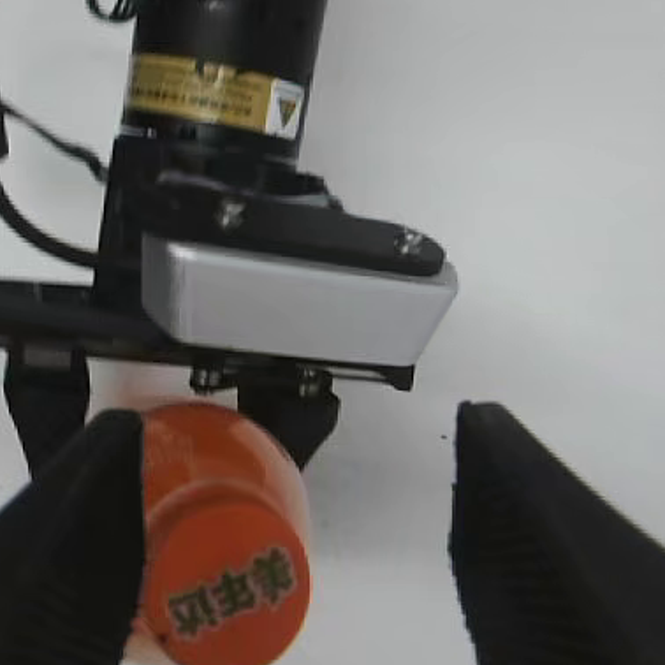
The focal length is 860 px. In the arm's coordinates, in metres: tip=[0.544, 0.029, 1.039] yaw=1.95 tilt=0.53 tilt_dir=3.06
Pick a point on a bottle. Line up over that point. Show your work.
Bottle: pixel (226, 590)
Where the gripper would land: (208, 415)
Error right in the image ≈ -0.007 m, ignoring height (the point only appears right of the landing spot because of the viewpoint)
Error up in the image ≈ -0.023 m
Image right, in the arm's axes = (cos(yaw), sin(yaw)) = (cos(1.95), sin(1.95)) = (-0.370, 0.929)
Image up, in the arm's axes = (-sin(yaw), cos(yaw)) = (-0.929, -0.370)
Move = error right · image right + error up · image up = -0.007 · (-0.370, 0.929) + (-0.023) · (-0.929, -0.370) = (0.024, 0.002) m
New position = tip + move = (0.544, 0.029) + (0.024, 0.002) = (0.568, 0.031) m
Length of the move = √(0.024² + 0.002²) = 0.024 m
Lined up to begin with (within 0.02 m)? 0.024 ≥ 0.02, so no
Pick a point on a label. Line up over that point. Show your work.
Label: pixel (171, 85)
Where the gripper would land: (208, 415)
Error right in the image ≈ -0.005 m
Error up in the image ≈ 0.087 m
Image right, in the arm's axes = (cos(yaw), sin(yaw)) = (cos(1.95), sin(1.95)) = (-0.370, 0.929)
Image up, in the arm's axes = (-sin(yaw), cos(yaw)) = (-0.929, -0.370)
Move = error right · image right + error up · image up = -0.005 · (-0.370, 0.929) + 0.087 · (-0.929, -0.370) = (-0.079, -0.037) m
New position = tip + move = (0.544, 0.029) + (-0.079, -0.037) = (0.465, -0.008) m
Length of the move = √((-0.079)² + (-0.037)²) = 0.087 m
Lined up to begin with (within 0.02 m)? 0.087 ≥ 0.02, so no
